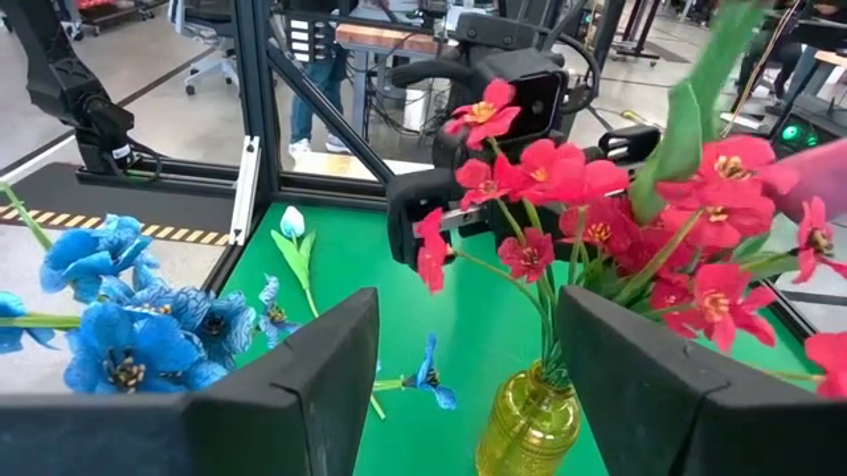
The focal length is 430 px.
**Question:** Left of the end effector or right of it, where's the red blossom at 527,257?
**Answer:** right

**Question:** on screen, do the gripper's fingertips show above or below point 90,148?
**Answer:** below

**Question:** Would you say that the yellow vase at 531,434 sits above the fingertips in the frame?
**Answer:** no

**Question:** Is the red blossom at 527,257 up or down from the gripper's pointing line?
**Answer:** down

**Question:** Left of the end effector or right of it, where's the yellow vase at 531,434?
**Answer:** right

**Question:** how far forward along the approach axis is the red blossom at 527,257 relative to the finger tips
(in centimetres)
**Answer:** approx. 9.9 centimetres

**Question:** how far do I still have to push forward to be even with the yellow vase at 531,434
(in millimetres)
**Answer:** approx. 137 millimetres

